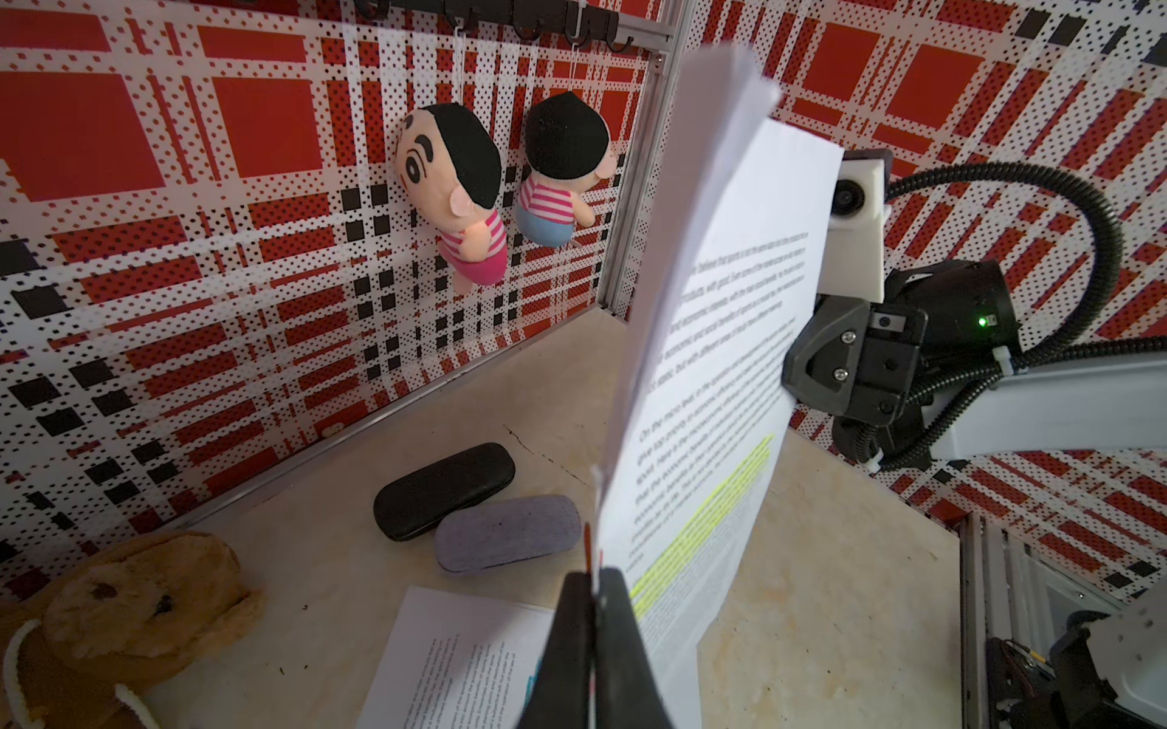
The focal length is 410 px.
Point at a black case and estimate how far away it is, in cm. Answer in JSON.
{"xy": [468, 477], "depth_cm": 48.9}
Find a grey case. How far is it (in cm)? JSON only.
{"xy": [500, 533], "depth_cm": 44.2}
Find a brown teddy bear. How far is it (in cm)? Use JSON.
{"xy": [155, 603], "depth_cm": 30.4}
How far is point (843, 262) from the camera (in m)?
0.247
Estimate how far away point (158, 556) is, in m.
0.321
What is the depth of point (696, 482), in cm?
16.3
